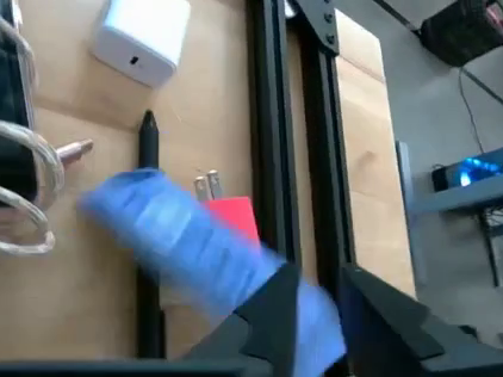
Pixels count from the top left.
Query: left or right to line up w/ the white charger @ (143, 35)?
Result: left
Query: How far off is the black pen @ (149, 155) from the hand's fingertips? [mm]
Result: 128
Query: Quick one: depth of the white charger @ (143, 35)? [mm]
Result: 186
